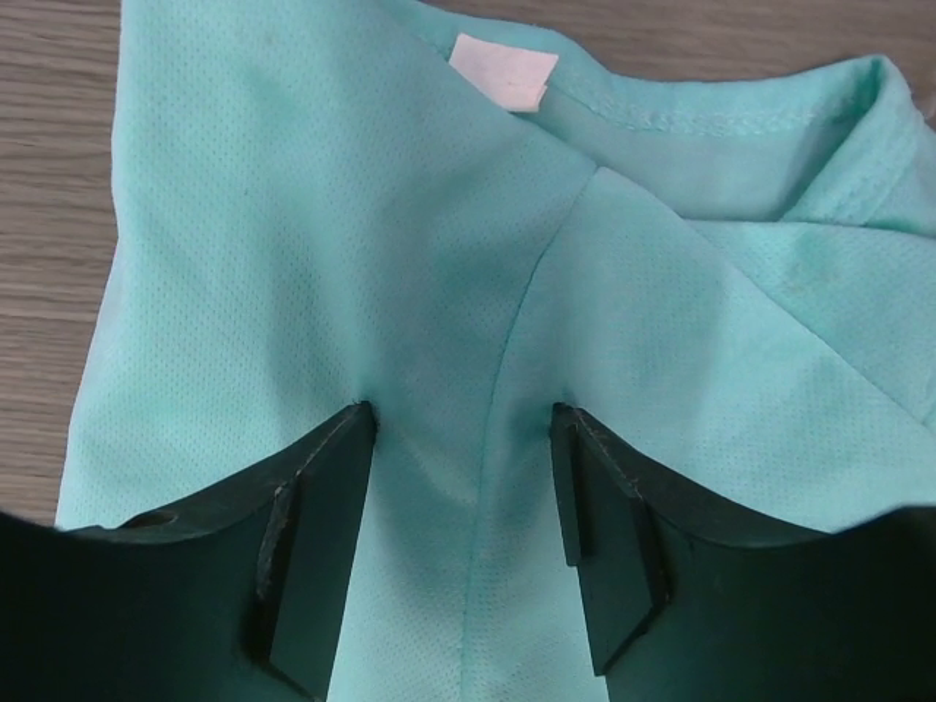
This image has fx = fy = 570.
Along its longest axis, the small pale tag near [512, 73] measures 2 cm.
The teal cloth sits 14 cm from the camera.
